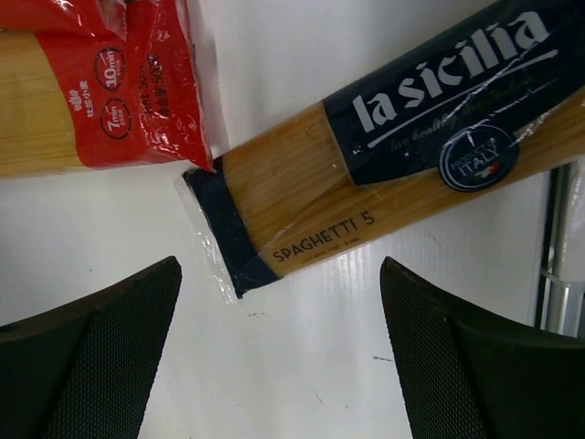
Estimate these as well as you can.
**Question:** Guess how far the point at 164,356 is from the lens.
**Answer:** 27.4 centimeters

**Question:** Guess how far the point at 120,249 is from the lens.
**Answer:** 24.9 centimeters

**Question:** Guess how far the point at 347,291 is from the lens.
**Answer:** 22.4 centimeters

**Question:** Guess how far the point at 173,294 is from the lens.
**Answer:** 14.1 centimeters

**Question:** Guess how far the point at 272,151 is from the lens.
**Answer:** 18.2 centimeters

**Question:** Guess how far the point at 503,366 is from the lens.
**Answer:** 6.1 centimeters

